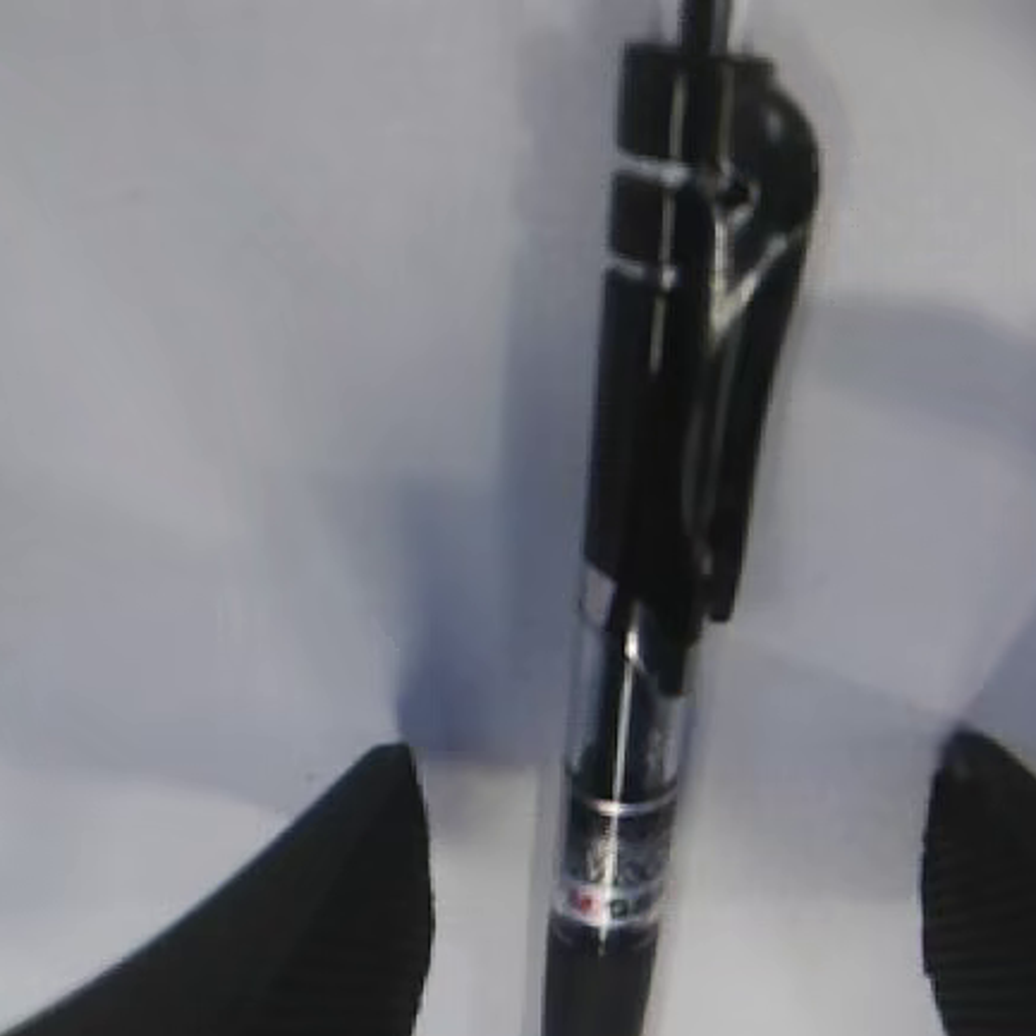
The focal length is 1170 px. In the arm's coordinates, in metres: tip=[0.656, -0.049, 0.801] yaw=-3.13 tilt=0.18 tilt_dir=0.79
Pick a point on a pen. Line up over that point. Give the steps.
Pen: pixel (716, 185)
Going straight down, the gripper lands at: (671, 776)
Gap right in the picture ≈ 0.003 m
Gap up in the picture ≈ 0.062 m
Picture right, in the arm's axes = (cos(yaw), sin(yaw)) = (cos(-3.13), sin(-3.13)) = (-1.000, -0.012)
Picture up, in the arm's axes = (-sin(yaw), cos(yaw)) = (0.012, -1.000)
Move = gap right * picture right + gap up * picture up = 0.003 * (-1.000, -0.012) + 0.062 * (0.012, -1.000) = (-0.002, -0.062) m
Goal = tip + move = (0.656, -0.049) + (-0.002, -0.062) = (0.654, -0.111) m
Distance to move = sqrt((-0.002)^2 + (-0.062)^2) = 0.062 m
Lined up before moving (within 0.02 m)? 0.062 >= 0.02, so no
